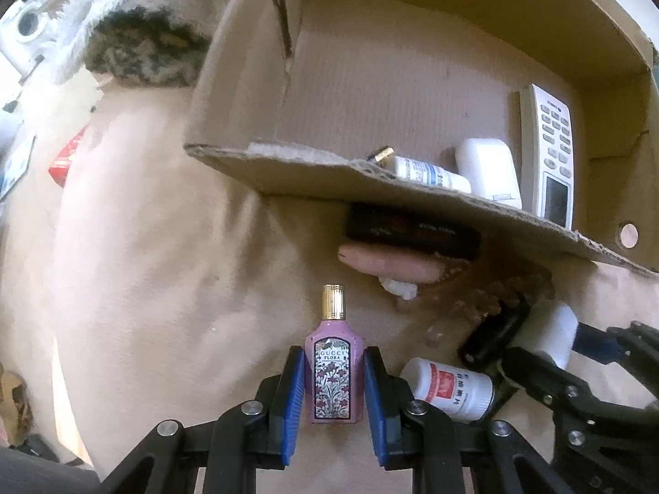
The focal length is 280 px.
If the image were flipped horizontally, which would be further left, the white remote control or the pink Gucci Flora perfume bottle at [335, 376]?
The white remote control
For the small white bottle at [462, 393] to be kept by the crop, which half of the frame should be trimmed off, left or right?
Left
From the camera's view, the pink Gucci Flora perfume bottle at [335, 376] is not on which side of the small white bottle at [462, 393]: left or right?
Right
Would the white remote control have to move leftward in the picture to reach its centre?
Yes
